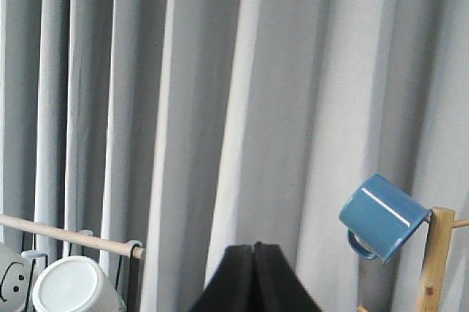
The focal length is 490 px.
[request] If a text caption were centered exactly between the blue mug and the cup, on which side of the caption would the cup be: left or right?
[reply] Left
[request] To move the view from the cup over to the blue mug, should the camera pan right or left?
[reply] Right
